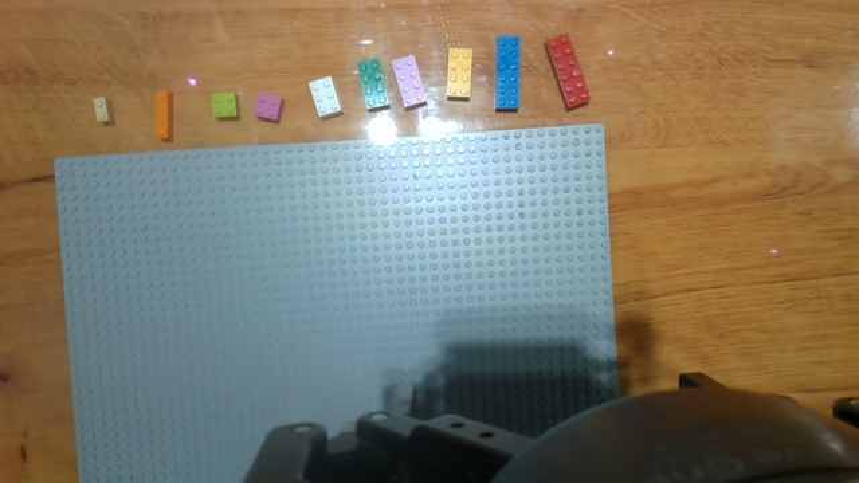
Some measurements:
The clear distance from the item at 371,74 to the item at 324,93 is 17 mm.
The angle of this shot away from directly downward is 1°.
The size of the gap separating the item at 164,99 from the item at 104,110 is 32 mm.
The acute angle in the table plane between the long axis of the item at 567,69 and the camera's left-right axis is 70°.
